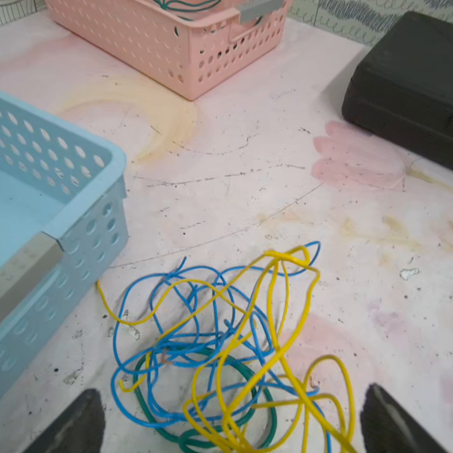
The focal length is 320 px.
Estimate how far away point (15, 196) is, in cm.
26.5
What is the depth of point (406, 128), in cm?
33.1
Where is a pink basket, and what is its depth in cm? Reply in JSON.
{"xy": [189, 52], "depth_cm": 32.0}
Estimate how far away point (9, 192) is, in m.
0.266
